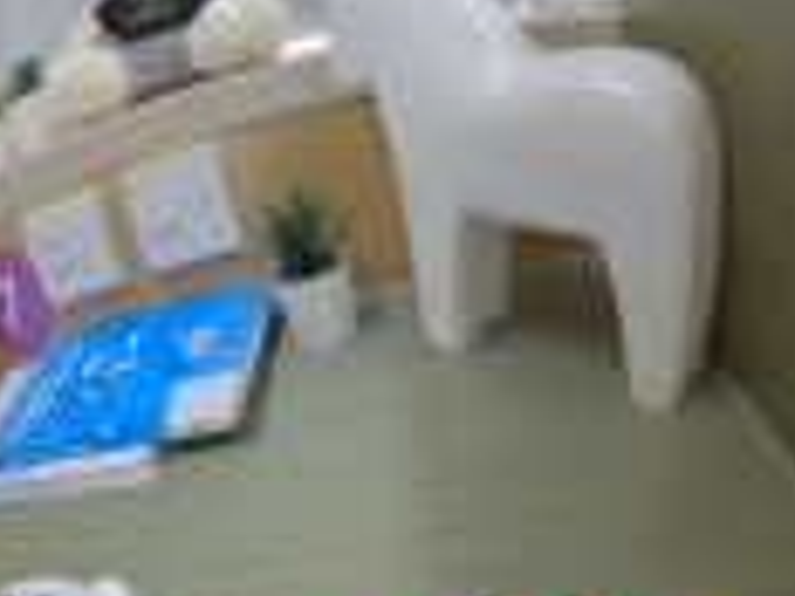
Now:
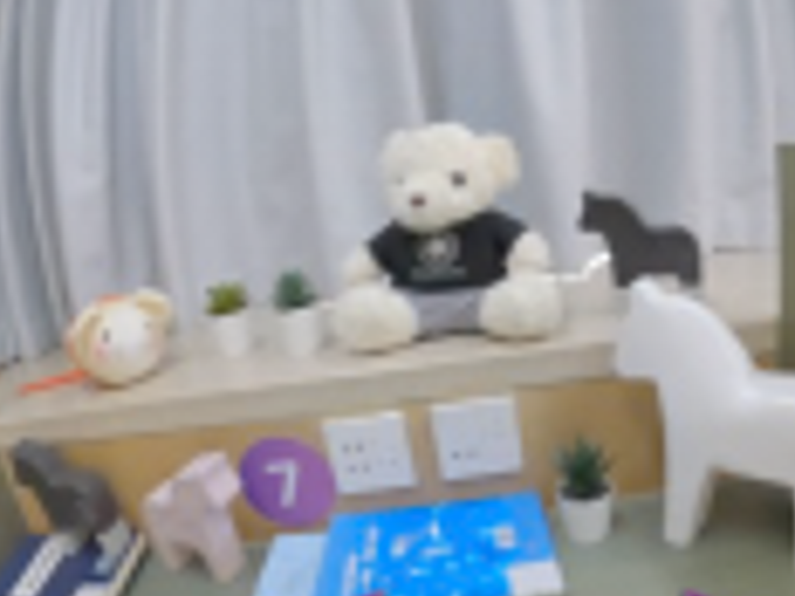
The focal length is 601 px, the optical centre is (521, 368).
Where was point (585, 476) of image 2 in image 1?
[304, 245]
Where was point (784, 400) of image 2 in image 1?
[572, 81]
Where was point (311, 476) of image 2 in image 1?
[26, 289]
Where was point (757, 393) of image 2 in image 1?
[524, 73]
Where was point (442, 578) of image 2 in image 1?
[106, 405]
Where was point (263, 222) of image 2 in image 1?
hidden
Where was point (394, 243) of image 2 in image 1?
out of view
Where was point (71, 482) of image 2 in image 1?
out of view
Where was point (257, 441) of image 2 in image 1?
out of view
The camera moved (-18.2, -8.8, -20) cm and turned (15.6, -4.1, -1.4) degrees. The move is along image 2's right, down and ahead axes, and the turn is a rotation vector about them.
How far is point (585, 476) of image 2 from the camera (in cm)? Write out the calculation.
Match in image 1: (304, 245)
Lens distortion: too large to triangulate
Depth by eye ~ 59.8 cm
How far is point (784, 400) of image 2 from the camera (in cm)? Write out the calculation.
Match in image 1: (572, 81)
Lens distortion: too large to triangulate
Depth by eye ~ 48.0 cm
